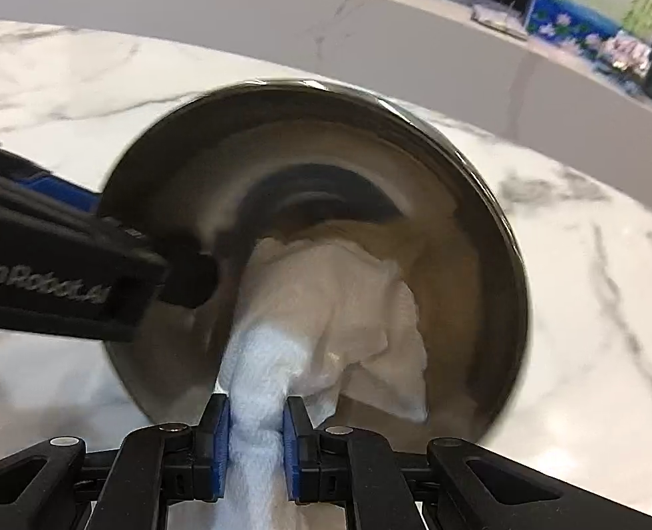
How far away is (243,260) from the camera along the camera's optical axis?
145 millimetres

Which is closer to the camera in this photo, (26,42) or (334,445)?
(334,445)

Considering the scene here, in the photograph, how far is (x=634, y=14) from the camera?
111.4 centimetres

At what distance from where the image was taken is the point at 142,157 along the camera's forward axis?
0.116 meters

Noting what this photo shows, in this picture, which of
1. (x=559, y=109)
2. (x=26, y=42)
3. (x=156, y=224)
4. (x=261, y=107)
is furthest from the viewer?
(x=559, y=109)

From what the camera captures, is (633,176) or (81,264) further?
(633,176)

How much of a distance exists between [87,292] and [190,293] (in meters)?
0.053

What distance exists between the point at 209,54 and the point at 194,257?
1.142 ft

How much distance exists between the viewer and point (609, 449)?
205mm

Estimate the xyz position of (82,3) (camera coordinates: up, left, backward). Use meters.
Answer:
(0.881, 0.767, -1.340)

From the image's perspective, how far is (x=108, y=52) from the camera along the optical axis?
0.400 m

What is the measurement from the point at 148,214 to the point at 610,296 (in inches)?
11.30

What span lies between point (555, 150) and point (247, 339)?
4.388 ft

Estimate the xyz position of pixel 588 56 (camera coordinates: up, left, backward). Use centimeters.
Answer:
(59.4, -77.0, -120.2)

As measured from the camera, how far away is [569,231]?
13.04 inches

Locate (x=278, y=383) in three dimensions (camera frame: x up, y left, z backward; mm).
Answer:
(-32, 13, -133)

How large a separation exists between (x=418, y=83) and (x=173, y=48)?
97.6cm

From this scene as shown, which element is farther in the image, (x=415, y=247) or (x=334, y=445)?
(x=415, y=247)

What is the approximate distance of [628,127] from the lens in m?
1.133

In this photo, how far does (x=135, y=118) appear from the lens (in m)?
0.320

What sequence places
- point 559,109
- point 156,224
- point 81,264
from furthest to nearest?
point 559,109 > point 156,224 > point 81,264

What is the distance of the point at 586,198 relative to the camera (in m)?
0.375

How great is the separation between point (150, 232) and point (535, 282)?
8.96 inches
